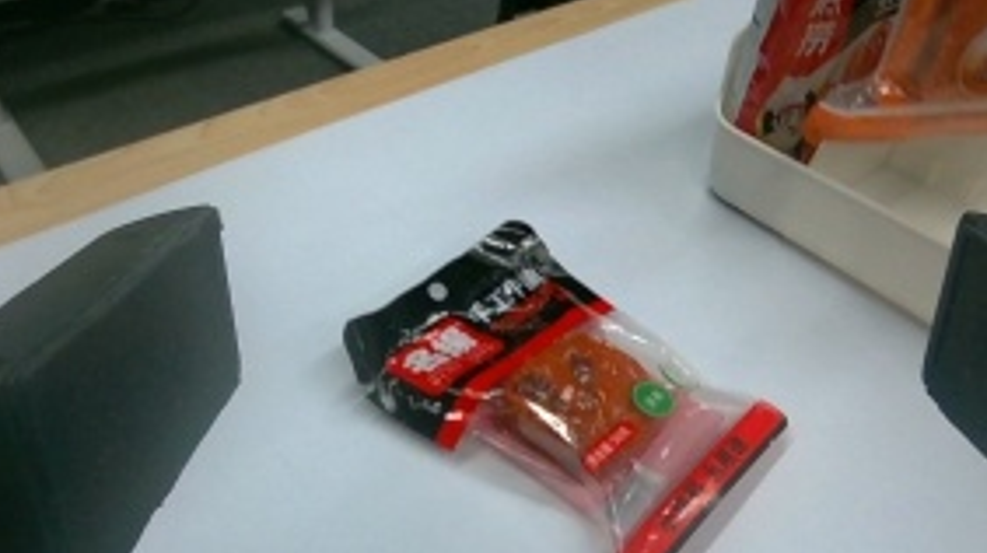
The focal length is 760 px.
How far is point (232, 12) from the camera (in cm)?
204.1
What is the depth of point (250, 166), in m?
0.41
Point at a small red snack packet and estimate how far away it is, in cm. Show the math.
Pixel: (502, 358)
Opposite edges: (417, 285), (708, 509)
Size in the image = sqrt((708 - 417)^2 + (509 - 285)^2) = 367 px
Actual size ≈ 15.2 cm
Distance from the camera = focal length * actual size / size in the image = 760 * 15.2 / 367 = 31.5 cm
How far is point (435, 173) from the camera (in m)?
0.43
